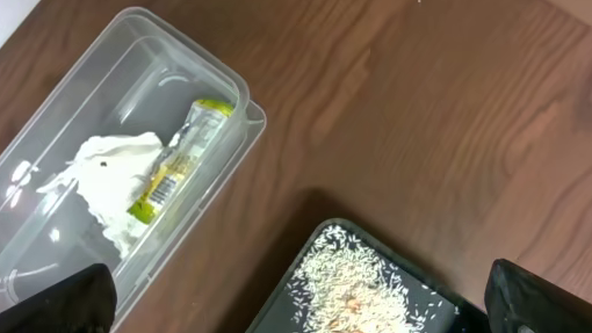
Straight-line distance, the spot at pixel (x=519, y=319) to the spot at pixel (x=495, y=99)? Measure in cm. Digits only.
36.6
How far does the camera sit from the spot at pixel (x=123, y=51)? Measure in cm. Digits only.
32.3
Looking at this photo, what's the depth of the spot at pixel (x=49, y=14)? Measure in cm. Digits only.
41.6
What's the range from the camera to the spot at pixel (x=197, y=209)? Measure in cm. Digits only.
38.6
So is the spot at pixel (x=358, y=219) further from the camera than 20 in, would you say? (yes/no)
No.
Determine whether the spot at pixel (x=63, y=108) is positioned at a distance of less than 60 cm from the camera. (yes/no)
Yes.
